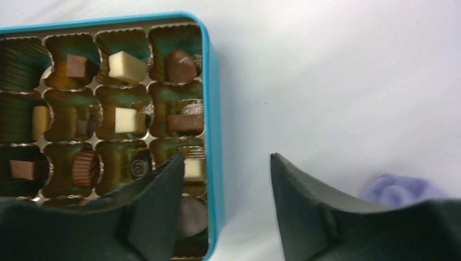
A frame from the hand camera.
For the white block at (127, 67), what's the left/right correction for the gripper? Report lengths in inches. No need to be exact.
Left by 3in.
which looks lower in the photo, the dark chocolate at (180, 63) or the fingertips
The fingertips.
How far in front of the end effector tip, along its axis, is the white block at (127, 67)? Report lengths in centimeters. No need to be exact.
8cm.
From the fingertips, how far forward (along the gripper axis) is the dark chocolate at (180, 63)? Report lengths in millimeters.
83mm.
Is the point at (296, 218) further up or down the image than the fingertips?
Down.
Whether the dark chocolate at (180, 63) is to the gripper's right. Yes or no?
No.
